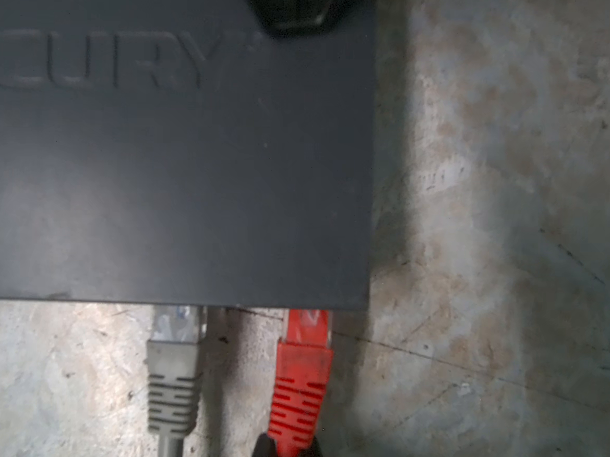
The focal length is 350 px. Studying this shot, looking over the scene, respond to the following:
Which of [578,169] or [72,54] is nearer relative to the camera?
[72,54]

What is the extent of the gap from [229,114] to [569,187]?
0.094 meters

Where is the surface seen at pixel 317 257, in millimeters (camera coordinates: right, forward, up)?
(3, 80, -6)

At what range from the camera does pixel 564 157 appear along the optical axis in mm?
104

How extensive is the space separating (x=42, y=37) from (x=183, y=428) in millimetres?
91

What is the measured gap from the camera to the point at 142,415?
9.7 centimetres

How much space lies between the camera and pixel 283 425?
3.19 inches

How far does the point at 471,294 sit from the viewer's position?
0.333 feet

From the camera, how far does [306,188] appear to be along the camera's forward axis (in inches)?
3.16

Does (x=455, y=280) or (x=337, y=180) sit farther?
(x=455, y=280)

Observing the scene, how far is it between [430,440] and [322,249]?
0.210ft

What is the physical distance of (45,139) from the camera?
3.07 inches

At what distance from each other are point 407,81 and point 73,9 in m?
0.084

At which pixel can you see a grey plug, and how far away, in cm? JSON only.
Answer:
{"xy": [173, 376], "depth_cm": 8.2}

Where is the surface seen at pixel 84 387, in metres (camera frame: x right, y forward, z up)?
(-0.064, 0.097, -0.044)

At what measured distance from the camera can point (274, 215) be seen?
80 mm

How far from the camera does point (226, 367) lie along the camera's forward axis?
9.8 centimetres

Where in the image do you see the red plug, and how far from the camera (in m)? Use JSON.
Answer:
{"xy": [303, 371], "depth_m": 0.082}

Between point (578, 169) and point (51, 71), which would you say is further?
point (578, 169)
